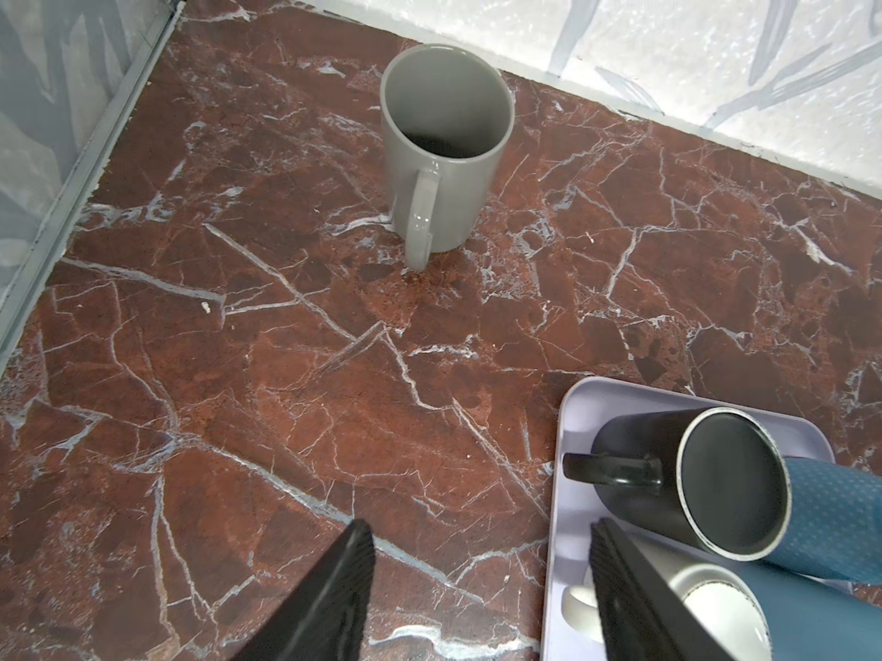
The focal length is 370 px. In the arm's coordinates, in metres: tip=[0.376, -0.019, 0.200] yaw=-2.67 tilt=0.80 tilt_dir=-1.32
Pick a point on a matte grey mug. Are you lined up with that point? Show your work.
Matte grey mug: pixel (446, 95)
Where the gripper would land if lowered vertically: (421, 487)
Error right in the picture ≈ 0.000 m
Error up in the picture ≈ 0.240 m
Picture right, in the arm's axes = (cos(yaw), sin(yaw)) = (cos(-2.67), sin(-2.67)) = (-0.891, -0.454)
Picture up, in the arm's axes = (-sin(yaw), cos(yaw)) = (0.454, -0.891)
Move = error right * picture right + error up * picture up = 0.000 * (-0.891, -0.454) + 0.240 * (0.454, -0.891) = (0.109, -0.214) m
Goal = tip + move = (0.376, -0.019) + (0.109, -0.214) = (0.485, -0.233) m
Length of the move = sqrt(0.109^2 + (-0.214)^2) = 0.240 m
Lined up (within 0.02 m)? 0.240 >= 0.02, so no
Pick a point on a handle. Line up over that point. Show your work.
Handle: pixel (420, 237)
Where the gripper would land if lowered vertically: (421, 487)
Error right in the picture ≈ -0.013 m
Error up in the picture ≈ 0.138 m
Picture right, in the arm's axes = (cos(yaw), sin(yaw)) = (cos(-2.67), sin(-2.67)) = (-0.891, -0.454)
Picture up, in the arm's axes = (-sin(yaw), cos(yaw)) = (0.454, -0.891)
Move = error right * picture right + error up * picture up = -0.013 * (-0.891, -0.454) + 0.138 * (0.454, -0.891) = (0.074, -0.117) m
Goal = tip + move = (0.376, -0.019) + (0.074, -0.117) = (0.450, -0.136) m
Length of the move = sqrt(0.074^2 + (-0.117)^2) = 0.138 m
Lined up already (within 0.02 m)? 0.138 >= 0.02, so no
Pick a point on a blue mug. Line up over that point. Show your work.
Blue mug: pixel (868, 529)
Where the gripper would land if lowered vertically: (421, 487)
Error right in the picture ≈ 0.269 m
Error up in the picture ≈ -0.023 m
Picture right, in the arm's axes = (cos(yaw), sin(yaw)) = (cos(-2.67), sin(-2.67)) = (-0.891, -0.454)
Picture up, in the arm's axes = (-sin(yaw), cos(yaw)) = (0.454, -0.891)
Move = error right * picture right + error up * picture up = 0.269 * (-0.891, -0.454) + (-0.023) * (0.454, -0.891) = (-0.250, -0.102) m
Goal = tip + move = (0.376, -0.019) + (-0.250, -0.102) = (0.126, -0.121) m
Length of the move = sqrt((-0.250)^2 + (-0.102)^2) = 0.270 m
Lined up already (within 0.02 m)? 0.270 >= 0.02, so no
